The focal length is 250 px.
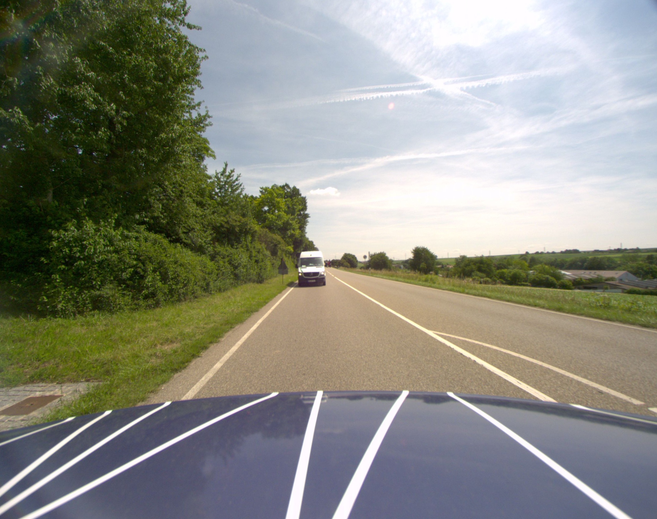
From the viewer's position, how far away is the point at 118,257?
26.7 feet

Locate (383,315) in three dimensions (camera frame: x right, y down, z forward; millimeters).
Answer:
(1722, 1780, 8077)

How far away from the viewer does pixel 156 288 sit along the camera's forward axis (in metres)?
8.18

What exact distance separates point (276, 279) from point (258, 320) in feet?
63.5

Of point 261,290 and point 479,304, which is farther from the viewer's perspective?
point 261,290

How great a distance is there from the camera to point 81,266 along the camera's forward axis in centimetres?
647

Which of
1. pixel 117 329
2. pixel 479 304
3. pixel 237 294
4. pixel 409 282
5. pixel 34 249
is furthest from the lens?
pixel 409 282

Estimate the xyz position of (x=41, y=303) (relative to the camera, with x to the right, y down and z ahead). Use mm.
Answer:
(-7215, 1092, 6077)

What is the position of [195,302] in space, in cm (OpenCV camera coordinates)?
(-580, 184, 1069)

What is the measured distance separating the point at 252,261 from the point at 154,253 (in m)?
11.2

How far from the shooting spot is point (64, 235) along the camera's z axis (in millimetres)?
6616

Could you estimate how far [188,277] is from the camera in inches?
391

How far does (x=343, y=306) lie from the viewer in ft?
32.4

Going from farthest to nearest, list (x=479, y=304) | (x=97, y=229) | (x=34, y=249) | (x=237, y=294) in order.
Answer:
1. (x=237, y=294)
2. (x=479, y=304)
3. (x=97, y=229)
4. (x=34, y=249)

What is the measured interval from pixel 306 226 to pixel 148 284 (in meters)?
59.6

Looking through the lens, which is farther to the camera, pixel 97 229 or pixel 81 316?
pixel 97 229

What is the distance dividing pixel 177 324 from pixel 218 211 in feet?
39.7

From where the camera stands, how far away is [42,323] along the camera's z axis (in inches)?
228

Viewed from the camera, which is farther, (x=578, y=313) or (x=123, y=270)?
(x=578, y=313)

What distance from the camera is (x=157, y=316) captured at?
7611 mm

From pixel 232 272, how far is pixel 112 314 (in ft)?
26.6

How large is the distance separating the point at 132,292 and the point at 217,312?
102 inches

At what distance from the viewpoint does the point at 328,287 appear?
17.7 m
